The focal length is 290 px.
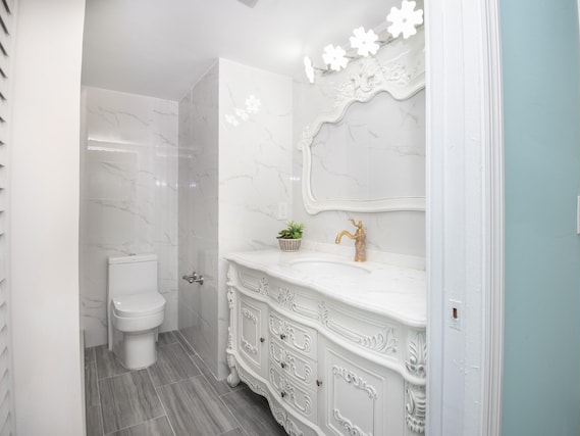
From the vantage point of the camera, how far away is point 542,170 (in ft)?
2.79

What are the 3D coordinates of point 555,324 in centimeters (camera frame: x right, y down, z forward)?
(84, 34, 92)

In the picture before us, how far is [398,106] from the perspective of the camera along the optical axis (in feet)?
5.22

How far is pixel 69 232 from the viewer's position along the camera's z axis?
92cm

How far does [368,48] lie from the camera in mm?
1655

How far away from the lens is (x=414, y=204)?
4.96ft

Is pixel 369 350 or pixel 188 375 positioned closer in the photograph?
pixel 369 350

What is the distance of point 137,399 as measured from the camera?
1916 mm

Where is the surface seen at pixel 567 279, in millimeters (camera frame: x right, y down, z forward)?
(933, 206, 977)

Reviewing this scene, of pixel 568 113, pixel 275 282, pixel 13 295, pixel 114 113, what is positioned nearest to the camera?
pixel 13 295

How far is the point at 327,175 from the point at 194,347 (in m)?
1.88

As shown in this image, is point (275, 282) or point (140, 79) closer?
point (275, 282)

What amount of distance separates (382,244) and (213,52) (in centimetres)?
173

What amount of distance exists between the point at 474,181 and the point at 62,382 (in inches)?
49.7

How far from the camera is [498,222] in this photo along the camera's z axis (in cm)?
67

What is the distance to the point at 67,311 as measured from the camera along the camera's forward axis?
0.90 m

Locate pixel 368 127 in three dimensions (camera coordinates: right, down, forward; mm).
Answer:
(474, -547, 1768)

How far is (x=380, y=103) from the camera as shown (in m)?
1.69

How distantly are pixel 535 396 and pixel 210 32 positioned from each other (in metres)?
2.29

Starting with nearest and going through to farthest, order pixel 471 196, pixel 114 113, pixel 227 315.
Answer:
pixel 471 196 < pixel 227 315 < pixel 114 113

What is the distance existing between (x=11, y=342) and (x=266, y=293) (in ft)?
3.39

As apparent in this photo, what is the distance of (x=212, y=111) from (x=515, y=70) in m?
1.93

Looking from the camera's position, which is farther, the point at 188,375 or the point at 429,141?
the point at 188,375
